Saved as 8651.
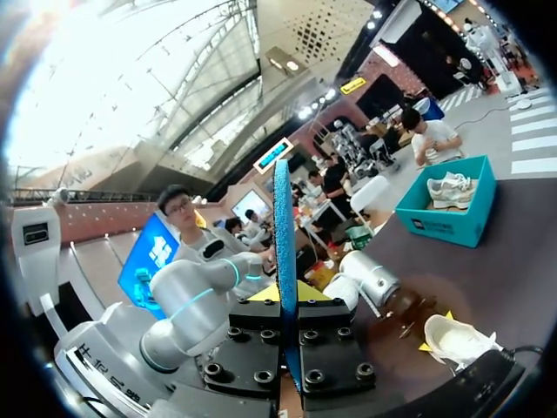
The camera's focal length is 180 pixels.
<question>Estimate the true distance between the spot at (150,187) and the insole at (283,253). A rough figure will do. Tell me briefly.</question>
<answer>I'd say 650 centimeters.</answer>
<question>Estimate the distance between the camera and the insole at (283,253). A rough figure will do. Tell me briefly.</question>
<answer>Maybe 9 centimeters.</answer>
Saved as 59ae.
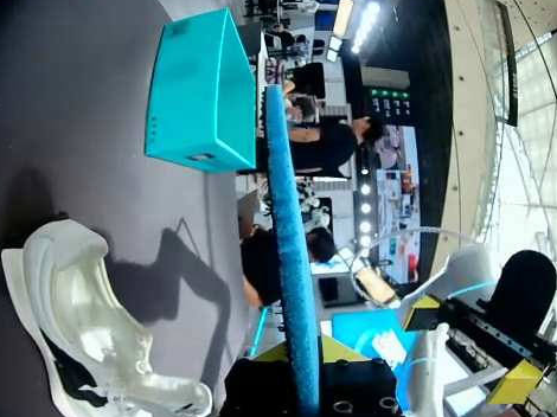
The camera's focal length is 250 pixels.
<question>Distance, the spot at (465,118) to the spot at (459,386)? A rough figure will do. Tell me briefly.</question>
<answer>About 535 centimeters apart.</answer>
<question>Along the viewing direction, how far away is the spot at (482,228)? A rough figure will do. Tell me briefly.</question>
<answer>Estimated at 444 centimeters.</answer>
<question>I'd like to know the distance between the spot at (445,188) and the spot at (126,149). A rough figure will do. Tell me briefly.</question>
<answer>Looks like 621 centimeters.</answer>
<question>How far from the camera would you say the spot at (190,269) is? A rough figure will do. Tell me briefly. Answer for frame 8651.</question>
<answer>33 centimeters.</answer>
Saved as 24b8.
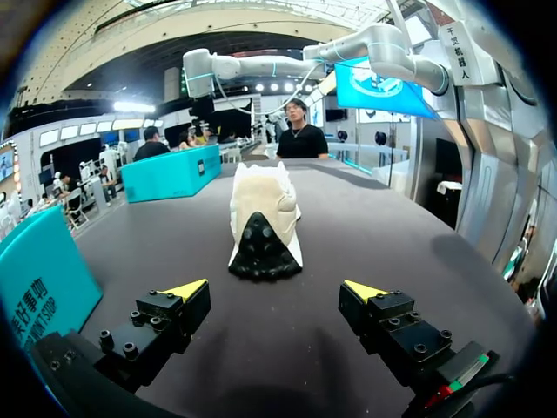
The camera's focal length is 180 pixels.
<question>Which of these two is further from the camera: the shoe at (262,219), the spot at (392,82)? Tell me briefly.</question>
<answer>The spot at (392,82) sits farther back.</answer>
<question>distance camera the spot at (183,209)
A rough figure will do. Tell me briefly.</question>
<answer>Estimated at 44 centimeters.</answer>
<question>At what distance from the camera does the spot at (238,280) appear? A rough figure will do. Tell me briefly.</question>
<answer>Roughly 21 centimeters.</answer>
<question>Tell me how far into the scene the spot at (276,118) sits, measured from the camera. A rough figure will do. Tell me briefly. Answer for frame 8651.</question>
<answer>Depth: 670 centimeters.</answer>
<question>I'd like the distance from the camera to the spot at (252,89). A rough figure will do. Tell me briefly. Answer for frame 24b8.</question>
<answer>Looks like 576 centimeters.</answer>
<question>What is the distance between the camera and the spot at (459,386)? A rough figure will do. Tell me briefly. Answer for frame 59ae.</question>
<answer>Around 131 centimeters.</answer>
